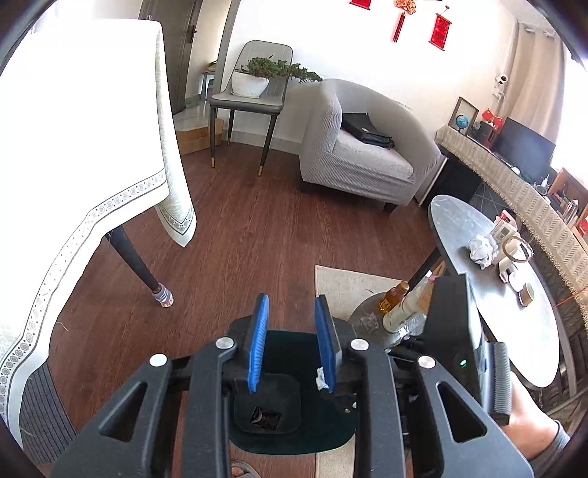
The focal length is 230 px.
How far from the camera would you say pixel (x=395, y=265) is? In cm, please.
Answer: 101.8
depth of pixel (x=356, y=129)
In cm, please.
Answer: 114.1
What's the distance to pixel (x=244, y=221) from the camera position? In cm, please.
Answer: 98.5
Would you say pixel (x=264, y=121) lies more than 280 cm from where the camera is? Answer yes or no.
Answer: no
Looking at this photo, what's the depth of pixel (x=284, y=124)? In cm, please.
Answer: 149.0
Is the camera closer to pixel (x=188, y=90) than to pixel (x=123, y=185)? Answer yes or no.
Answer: no
